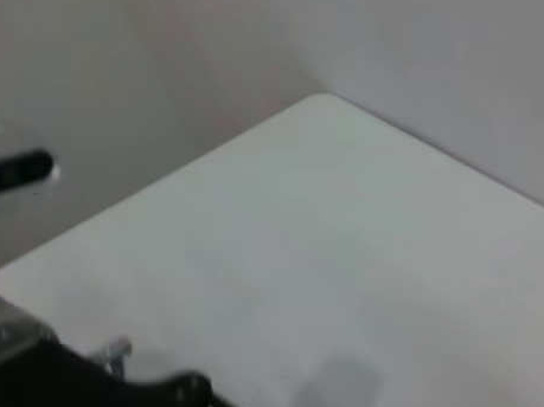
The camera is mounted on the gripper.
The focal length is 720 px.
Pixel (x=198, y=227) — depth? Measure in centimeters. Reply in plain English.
Pixel (x=198, y=227) has a depth from the camera of 72.5cm.
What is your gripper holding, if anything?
Nothing that can be seen
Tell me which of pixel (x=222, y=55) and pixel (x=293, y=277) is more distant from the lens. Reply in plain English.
Of pixel (x=222, y=55) and pixel (x=293, y=277), the more remote from the camera is pixel (x=222, y=55).
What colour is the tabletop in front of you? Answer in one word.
White
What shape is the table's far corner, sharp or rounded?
Rounded
